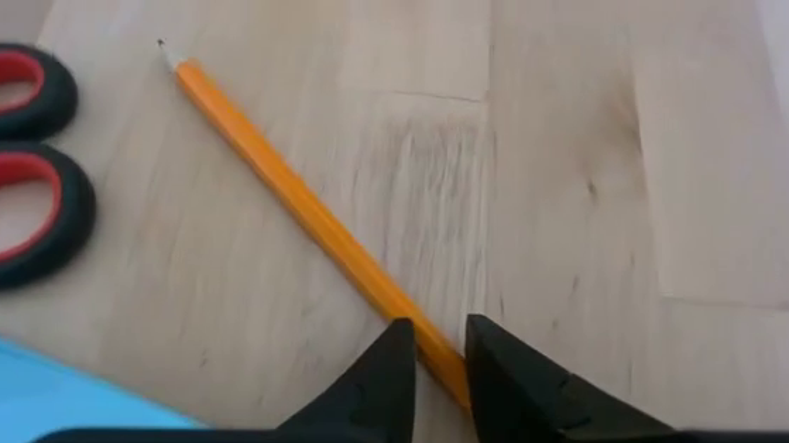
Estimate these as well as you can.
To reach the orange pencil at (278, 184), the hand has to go left.
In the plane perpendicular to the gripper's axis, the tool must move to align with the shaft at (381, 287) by 0.5 inches left and 0.5 inches up.
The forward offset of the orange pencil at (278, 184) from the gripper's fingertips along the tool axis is 0.6 inches.
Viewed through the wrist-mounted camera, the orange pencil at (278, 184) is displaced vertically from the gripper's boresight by 1.3 inches up.
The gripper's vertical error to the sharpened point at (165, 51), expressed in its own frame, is 2.5 inches up.
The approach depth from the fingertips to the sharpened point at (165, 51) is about 1.6 inches.
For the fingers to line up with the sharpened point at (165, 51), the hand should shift 2.9 inches left.
